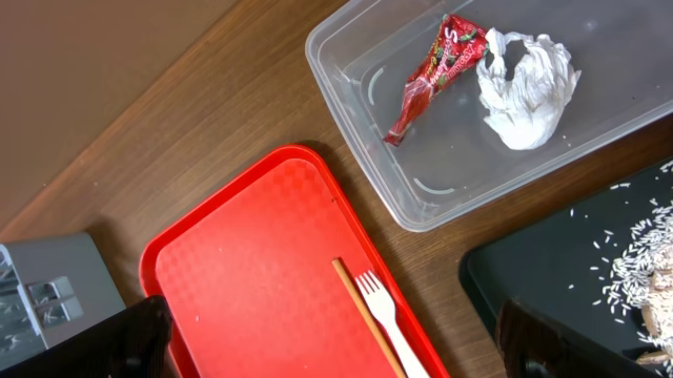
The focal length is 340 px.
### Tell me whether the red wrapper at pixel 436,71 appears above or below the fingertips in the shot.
In the shot, the red wrapper at pixel 436,71 is above the fingertips.

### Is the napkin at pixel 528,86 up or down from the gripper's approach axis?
For pointing at the napkin at pixel 528,86, the required vertical shift in the tool frame is up.

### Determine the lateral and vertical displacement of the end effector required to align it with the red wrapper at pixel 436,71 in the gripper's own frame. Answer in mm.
The gripper should go 98 millimeters to the right and 37 millimeters up.

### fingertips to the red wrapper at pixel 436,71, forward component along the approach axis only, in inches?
10.8 inches from the fingertips.

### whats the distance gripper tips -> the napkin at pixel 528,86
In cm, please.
approx 28.1 centimeters

